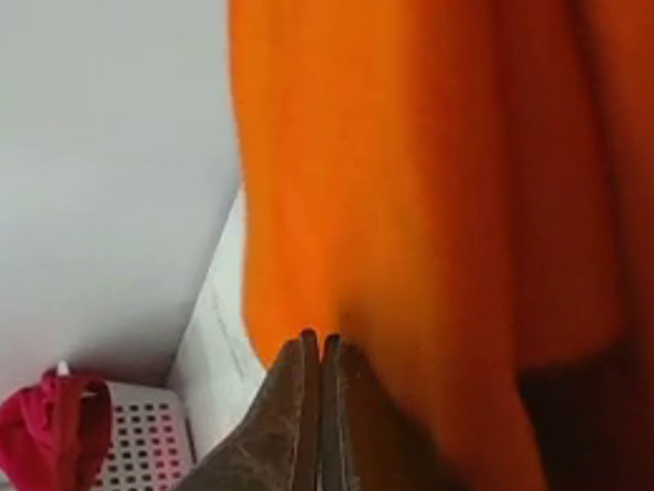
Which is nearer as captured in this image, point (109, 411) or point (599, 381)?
point (599, 381)

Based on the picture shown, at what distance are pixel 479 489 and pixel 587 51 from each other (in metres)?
0.05

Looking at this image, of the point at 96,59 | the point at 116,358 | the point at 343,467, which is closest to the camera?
the point at 343,467

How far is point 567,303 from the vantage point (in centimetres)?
10.8

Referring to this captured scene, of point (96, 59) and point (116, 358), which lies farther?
point (116, 358)

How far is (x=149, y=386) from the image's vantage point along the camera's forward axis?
3.083 ft

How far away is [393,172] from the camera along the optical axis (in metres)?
0.11

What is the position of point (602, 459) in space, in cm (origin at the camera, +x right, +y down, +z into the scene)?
(3.1, 2.4, 11.2)

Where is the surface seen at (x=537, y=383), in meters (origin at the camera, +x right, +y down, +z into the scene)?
(0.024, 0.016, 0.112)

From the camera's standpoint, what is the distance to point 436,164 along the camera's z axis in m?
0.10

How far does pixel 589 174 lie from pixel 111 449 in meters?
0.76

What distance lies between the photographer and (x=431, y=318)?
106mm

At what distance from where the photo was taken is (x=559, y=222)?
0.352 ft

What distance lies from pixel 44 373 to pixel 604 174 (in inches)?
31.76

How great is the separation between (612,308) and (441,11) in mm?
37

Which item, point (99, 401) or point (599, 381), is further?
point (99, 401)

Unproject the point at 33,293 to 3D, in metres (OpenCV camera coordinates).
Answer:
(-0.211, 0.034, 0.710)

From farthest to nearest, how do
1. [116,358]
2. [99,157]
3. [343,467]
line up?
[116,358] → [99,157] → [343,467]

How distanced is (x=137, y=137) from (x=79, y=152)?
3.4cm

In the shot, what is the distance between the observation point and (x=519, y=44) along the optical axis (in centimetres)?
10.5

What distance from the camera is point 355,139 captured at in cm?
13.0

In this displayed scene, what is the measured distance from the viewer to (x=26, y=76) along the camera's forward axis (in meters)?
0.49

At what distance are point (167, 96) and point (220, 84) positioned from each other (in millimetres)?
30
